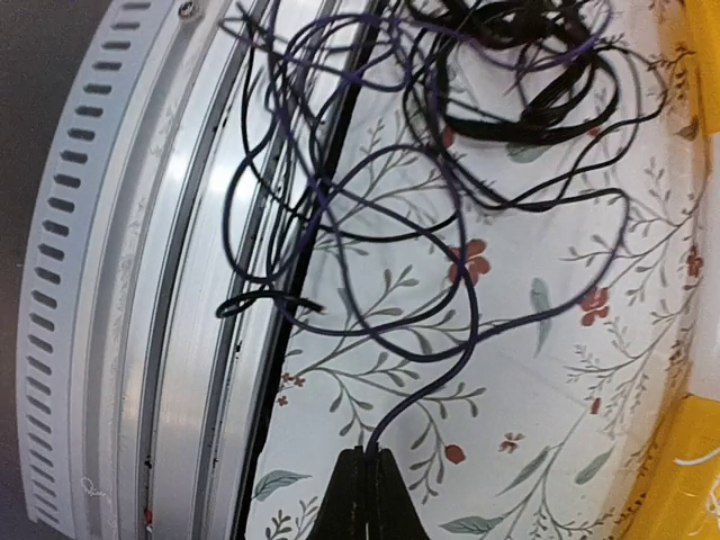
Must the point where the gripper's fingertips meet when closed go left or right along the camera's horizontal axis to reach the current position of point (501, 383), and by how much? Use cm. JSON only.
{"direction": "right", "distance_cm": 5.5}

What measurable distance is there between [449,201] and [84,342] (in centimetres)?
16.4

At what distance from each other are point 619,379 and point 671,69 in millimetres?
169

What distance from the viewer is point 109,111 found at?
0.435 ft

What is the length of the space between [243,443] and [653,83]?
0.260 meters

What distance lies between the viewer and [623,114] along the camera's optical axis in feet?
0.468

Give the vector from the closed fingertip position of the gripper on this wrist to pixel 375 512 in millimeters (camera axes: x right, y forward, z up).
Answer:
(1, -28, 4)

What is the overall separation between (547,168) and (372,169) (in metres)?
0.072

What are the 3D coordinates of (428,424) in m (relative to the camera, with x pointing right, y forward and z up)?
(0.027, 0.143, -0.063)

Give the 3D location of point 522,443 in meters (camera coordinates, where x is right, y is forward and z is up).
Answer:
(0.070, 0.145, -0.077)

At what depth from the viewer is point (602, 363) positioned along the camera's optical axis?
0.145 m

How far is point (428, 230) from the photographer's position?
0.141 metres

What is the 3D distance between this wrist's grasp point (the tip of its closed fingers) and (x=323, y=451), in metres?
0.056

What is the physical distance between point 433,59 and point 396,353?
11.8cm

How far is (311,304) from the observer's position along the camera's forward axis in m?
0.140

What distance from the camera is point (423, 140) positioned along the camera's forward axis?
13.9cm

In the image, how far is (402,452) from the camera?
14.3cm

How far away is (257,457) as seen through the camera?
0.142m

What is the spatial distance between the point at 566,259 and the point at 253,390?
13.7 cm

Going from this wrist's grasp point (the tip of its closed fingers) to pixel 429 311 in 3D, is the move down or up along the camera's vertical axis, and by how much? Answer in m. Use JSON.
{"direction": "up", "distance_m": 0.036}

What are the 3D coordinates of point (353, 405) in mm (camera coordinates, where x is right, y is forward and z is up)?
(-3, 142, -53)

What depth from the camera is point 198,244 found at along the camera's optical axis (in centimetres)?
13.7
